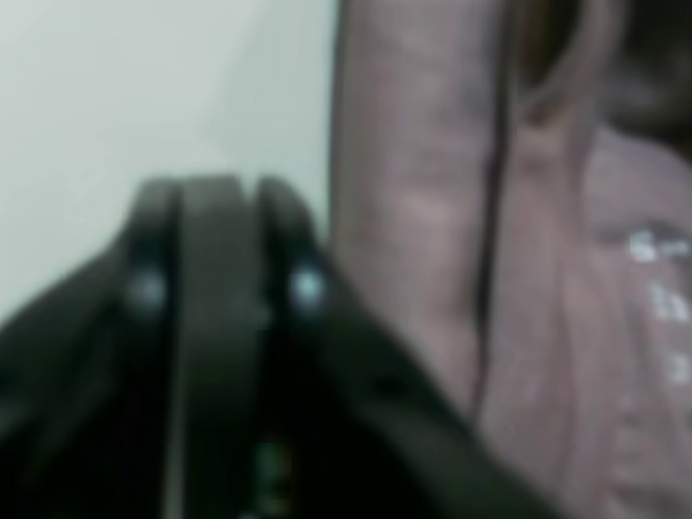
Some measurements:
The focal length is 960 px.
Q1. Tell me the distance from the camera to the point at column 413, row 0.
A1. 18.7 cm

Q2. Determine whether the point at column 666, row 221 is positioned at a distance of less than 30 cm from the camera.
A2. yep

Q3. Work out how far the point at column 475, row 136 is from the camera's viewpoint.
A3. 18.8 cm

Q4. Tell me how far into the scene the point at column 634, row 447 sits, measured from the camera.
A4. 19.1 cm

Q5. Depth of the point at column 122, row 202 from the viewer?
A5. 17.4 cm

